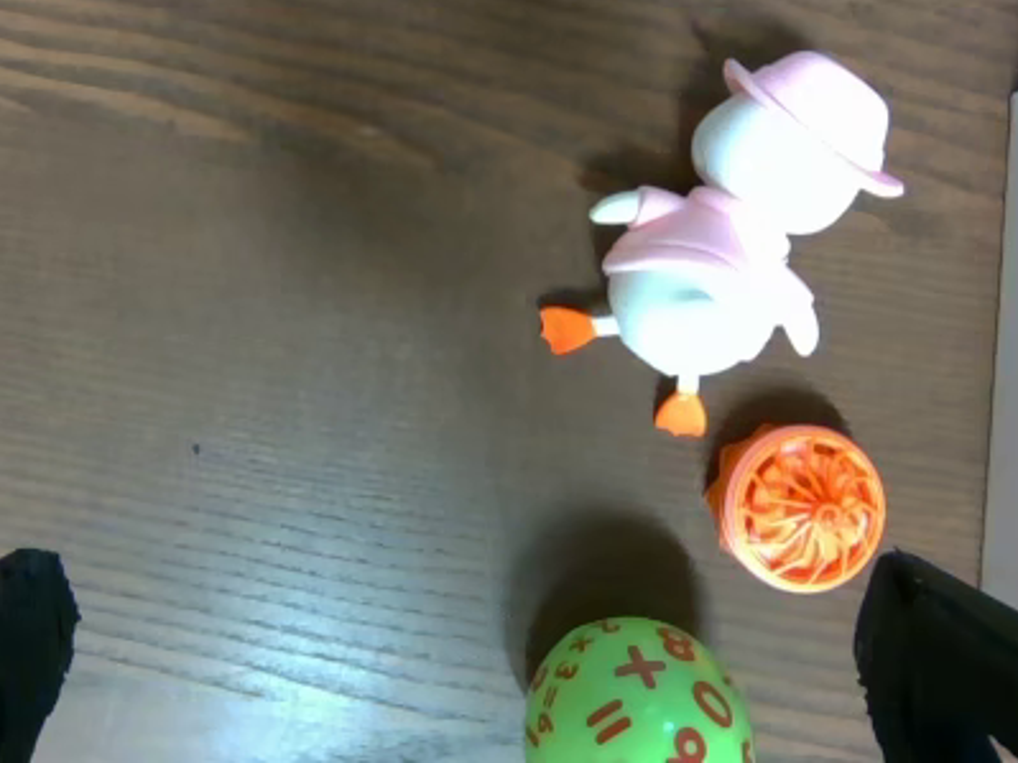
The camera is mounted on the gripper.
Q1. Tell me the move, in the camera's own directions (left/right, up/down, forward/back), that brings the green ball located at (634, 695) to where the duck located at (708, 289) is. A rough figure will do.
A1. 2 centimeters to the right, 11 centimeters up, 1 centimeter forward

Q2. Look at the small orange wheel: is the green ball to its left or its right in the photo?
A2. left

Q3. Would the small orange wheel be narrow enough for fingers opened to 3 centimeters?
A3. no

Q4. The duck stays where it is. Does the small orange wheel need to move up or down in the image to get there?
A4. up

